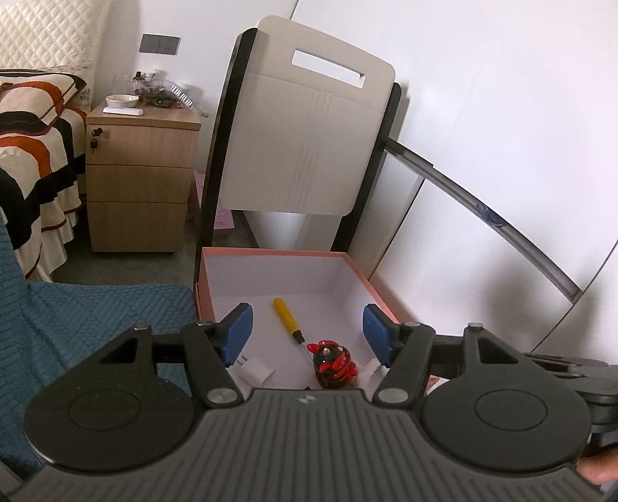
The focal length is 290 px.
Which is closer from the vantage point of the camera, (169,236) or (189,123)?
(189,123)

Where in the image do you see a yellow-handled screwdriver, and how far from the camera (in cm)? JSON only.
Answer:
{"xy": [287, 315], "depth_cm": 55.1}

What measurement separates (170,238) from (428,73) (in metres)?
1.066

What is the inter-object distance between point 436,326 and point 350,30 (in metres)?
0.822

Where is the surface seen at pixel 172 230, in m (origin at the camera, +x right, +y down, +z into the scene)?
(-0.548, -0.040, 1.076)

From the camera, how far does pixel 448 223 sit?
1.542ft

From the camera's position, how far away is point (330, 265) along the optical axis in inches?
24.53

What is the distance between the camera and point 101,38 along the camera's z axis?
0.742 meters

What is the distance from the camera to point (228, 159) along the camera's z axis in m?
0.447

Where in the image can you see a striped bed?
(30,154)

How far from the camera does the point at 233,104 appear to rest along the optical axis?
1.310 feet

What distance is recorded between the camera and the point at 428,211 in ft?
1.650

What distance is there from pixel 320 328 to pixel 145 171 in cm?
79.3

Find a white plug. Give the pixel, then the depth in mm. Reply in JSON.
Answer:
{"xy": [255, 371], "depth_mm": 409}

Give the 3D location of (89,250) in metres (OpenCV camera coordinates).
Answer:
(-0.925, 0.040, 0.969)

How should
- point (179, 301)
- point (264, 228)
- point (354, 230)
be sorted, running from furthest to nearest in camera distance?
point (264, 228) > point (354, 230) > point (179, 301)

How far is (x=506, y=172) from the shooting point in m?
0.375

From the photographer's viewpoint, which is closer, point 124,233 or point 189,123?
point 189,123

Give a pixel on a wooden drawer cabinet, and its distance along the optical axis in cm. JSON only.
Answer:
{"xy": [139, 170], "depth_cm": 86.6}

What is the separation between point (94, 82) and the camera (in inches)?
32.82

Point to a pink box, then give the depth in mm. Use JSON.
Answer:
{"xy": [270, 255], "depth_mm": 549}

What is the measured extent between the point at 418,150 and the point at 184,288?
1.777 ft
